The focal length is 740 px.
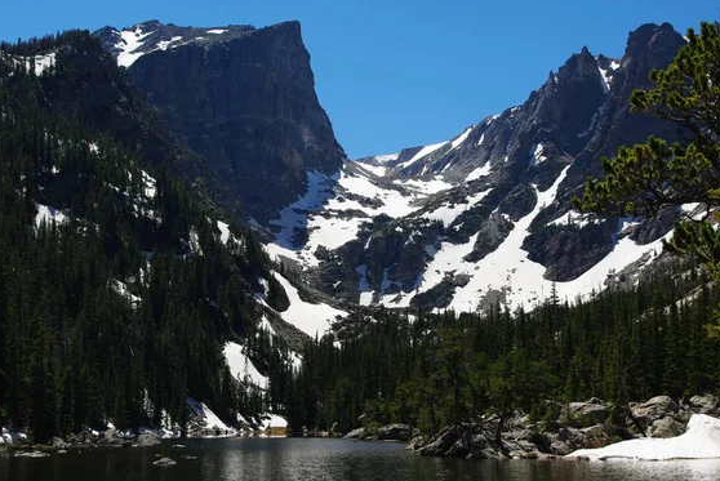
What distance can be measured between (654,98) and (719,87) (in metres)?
1.94

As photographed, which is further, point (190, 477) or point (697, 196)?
point (190, 477)

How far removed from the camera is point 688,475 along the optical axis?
197ft

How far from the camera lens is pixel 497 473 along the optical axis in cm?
6858

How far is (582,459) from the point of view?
79.4m

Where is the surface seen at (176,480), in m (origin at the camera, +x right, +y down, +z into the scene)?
(-15.96, 20.83, 64.32)

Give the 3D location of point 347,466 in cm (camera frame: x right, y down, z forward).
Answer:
(-131, 2430, 7950)

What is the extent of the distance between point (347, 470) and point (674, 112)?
60618 mm

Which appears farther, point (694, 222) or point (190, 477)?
point (190, 477)

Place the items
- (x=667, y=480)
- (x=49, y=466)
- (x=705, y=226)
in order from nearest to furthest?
(x=705, y=226) → (x=667, y=480) → (x=49, y=466)

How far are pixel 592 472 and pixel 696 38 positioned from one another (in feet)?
174

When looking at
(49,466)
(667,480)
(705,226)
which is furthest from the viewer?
(49,466)

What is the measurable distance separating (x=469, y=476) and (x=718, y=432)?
91.8 ft

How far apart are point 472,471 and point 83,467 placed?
124 ft

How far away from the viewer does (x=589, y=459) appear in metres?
78.9

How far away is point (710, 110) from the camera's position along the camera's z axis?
69.4 ft

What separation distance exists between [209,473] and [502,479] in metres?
27.6

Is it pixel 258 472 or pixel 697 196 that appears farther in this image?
pixel 258 472

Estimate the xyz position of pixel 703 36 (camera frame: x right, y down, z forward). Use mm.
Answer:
(9934, -5889, 21260)

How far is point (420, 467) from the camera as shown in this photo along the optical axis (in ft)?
250

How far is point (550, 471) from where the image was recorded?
2713 inches

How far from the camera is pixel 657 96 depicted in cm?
2211

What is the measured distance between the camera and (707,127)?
2147 cm
